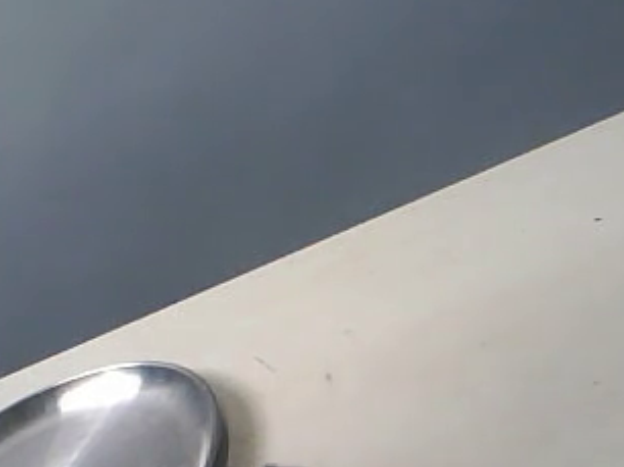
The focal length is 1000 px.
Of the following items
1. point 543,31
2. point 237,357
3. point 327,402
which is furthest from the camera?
point 543,31

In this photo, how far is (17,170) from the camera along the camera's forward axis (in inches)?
36.36

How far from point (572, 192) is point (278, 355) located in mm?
197

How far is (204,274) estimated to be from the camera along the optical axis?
97.7cm

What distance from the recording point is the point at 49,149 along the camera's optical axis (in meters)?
0.92

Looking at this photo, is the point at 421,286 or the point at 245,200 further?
the point at 245,200

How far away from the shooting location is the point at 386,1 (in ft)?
2.88

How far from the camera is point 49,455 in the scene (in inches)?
23.12

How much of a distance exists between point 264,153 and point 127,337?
0.29m

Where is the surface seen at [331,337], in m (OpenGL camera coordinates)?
(0.011, -0.060, -0.573)

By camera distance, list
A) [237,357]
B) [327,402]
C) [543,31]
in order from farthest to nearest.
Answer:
1. [543,31]
2. [237,357]
3. [327,402]

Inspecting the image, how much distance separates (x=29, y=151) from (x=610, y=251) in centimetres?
57.4

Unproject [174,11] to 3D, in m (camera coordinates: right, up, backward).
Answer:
(-0.119, 0.191, -0.873)

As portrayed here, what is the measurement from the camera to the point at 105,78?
89.4 centimetres

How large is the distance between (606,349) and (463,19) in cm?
49.0

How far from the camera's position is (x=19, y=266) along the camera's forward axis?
96.3 centimetres

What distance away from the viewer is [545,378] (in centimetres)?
46.1

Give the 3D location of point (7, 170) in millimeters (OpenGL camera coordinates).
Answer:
(-282, 58, -923)

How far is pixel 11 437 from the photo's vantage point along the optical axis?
626 millimetres

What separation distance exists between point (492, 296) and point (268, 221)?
17.47 inches

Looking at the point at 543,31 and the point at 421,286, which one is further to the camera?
the point at 543,31

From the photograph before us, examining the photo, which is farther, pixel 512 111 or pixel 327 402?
pixel 512 111

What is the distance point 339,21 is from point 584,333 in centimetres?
47.8
